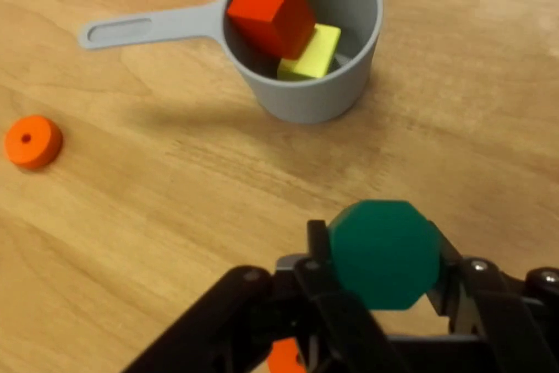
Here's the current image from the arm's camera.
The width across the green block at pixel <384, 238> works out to four centimetres.
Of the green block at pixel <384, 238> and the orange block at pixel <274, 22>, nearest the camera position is the green block.
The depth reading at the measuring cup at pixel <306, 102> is twenty-one centimetres.
